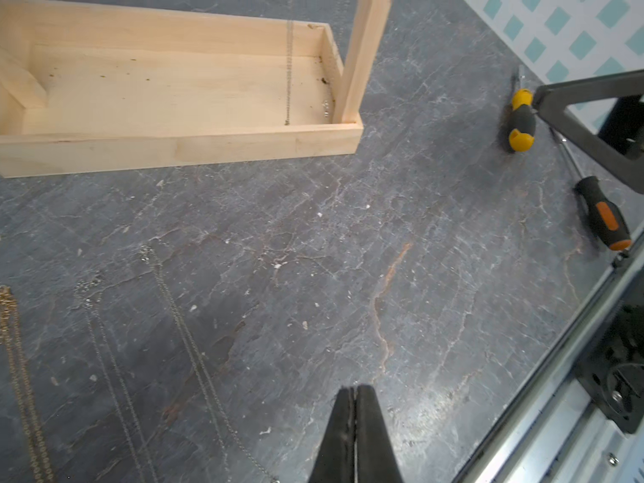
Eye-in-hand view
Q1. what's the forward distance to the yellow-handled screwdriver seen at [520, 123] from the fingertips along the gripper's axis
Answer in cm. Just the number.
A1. 34.4

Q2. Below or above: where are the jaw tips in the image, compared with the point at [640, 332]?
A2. below

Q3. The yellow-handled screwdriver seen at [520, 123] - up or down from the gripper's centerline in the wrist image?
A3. up

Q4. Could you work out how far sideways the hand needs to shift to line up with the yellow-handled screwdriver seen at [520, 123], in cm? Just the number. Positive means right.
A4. 22.7

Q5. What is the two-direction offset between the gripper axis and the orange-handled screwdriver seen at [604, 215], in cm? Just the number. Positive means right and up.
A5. 31.6, -3.9

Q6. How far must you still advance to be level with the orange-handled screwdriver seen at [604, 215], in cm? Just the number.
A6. 26.8

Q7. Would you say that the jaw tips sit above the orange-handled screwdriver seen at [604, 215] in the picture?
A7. no

